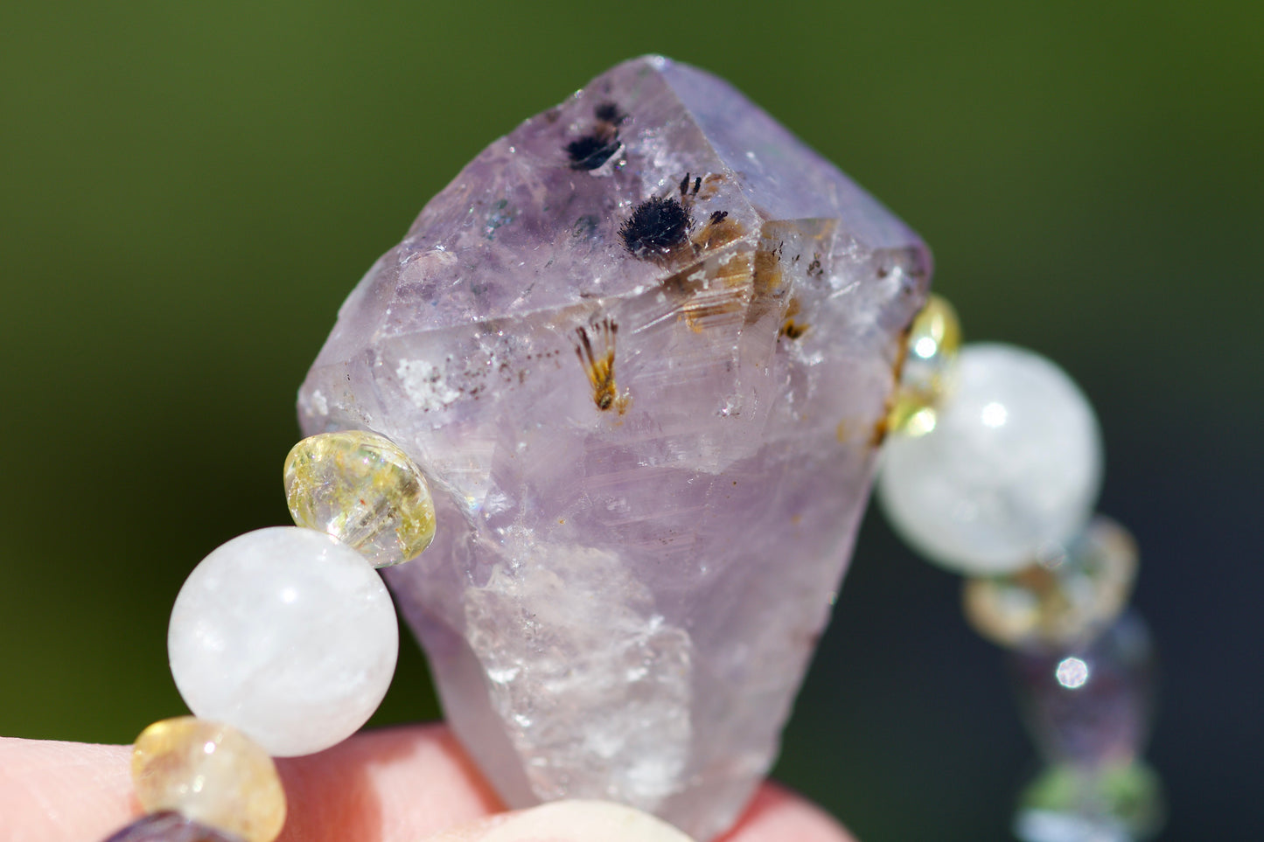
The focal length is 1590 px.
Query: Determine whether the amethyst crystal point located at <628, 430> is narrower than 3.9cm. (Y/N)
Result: Y.
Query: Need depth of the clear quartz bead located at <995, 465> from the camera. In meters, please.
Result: Roughly 0.058m from the viewpoint.
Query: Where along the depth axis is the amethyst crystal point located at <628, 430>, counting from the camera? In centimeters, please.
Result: It's roughly 4.6cm from the lens.
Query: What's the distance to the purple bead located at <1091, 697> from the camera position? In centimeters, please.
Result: 6.2cm, roughly.
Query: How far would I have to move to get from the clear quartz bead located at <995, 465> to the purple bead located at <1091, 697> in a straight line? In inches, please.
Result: approx 0.4in
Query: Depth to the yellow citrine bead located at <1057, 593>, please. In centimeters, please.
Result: It's 6.2cm away.
